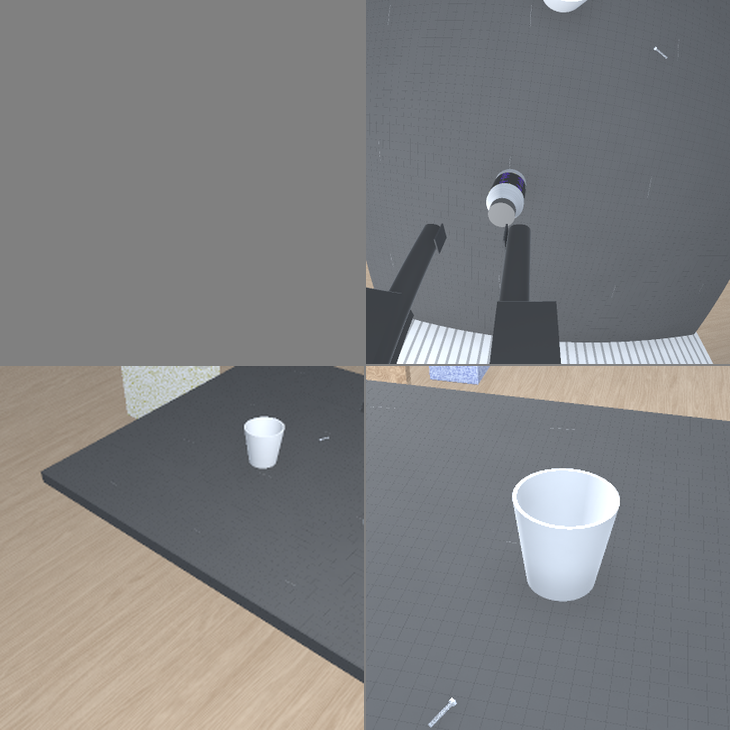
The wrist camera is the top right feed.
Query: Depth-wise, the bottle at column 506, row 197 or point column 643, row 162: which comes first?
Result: The bottle at column 506, row 197 is nearer the lens.
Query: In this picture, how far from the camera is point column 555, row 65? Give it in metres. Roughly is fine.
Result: It's 0.32 metres away.
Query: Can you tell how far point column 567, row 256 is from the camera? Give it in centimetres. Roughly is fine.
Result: 42 centimetres, roughly.
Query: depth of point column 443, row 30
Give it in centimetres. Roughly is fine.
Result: The depth is 29 centimetres.
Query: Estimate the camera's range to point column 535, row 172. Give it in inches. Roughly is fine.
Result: Depth: 14 inches.
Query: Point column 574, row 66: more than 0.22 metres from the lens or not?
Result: Yes.
